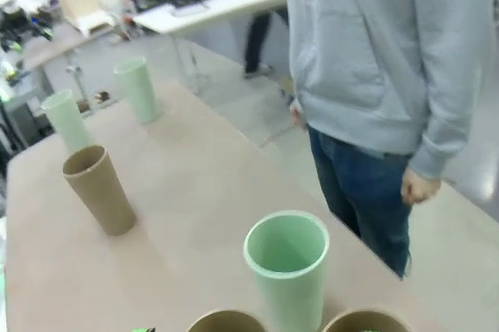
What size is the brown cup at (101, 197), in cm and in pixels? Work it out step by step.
Actual size: about 17.6 cm
Edge pixels: (78, 150), (120, 234)
Size in pixels = sqrt((120 - 78)^2 + (234 - 150)^2) = 94 px
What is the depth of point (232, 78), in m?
3.178
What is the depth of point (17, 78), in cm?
245.6
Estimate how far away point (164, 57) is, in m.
4.087
